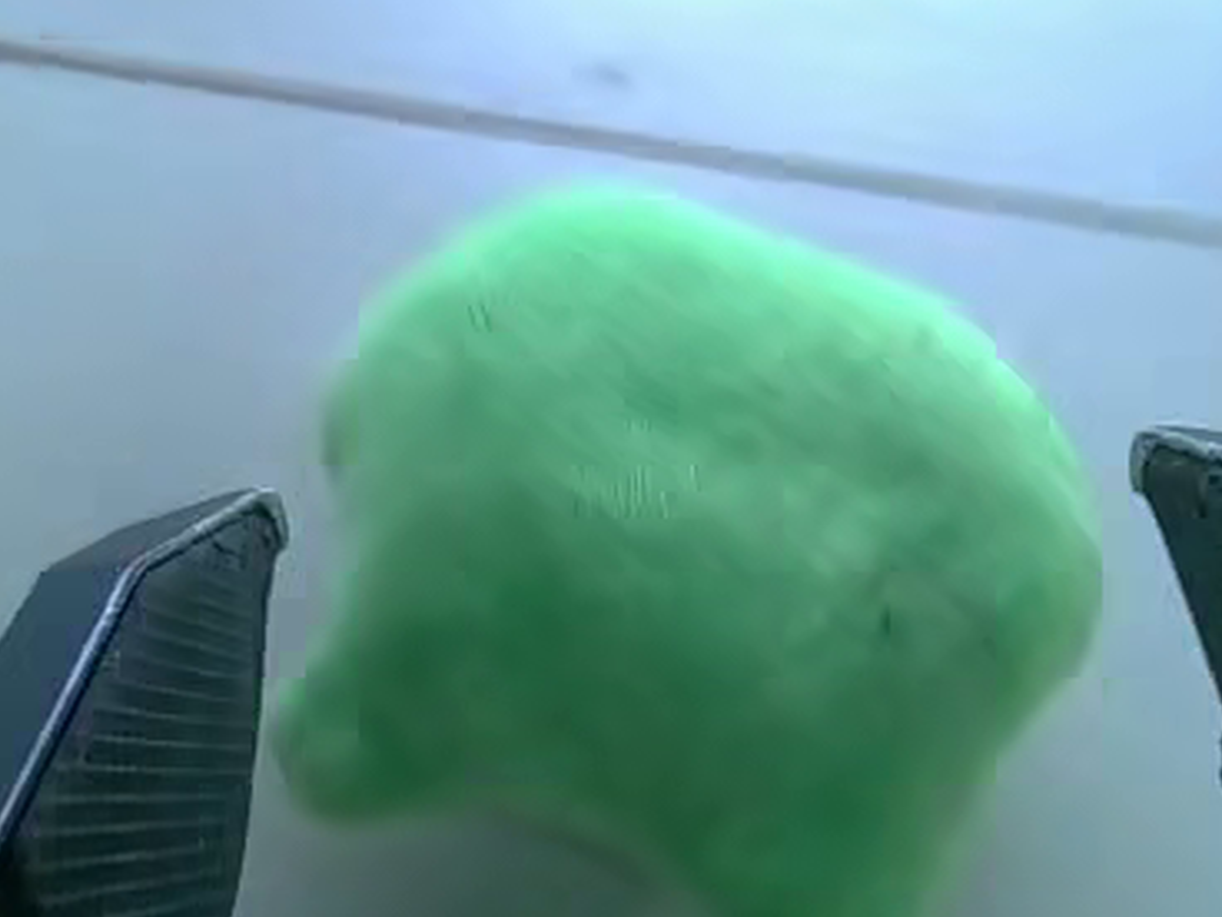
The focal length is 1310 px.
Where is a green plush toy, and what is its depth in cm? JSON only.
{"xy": [705, 529], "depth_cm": 11.1}
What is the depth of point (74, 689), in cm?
7.0
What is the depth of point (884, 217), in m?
0.190
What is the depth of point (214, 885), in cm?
8.4
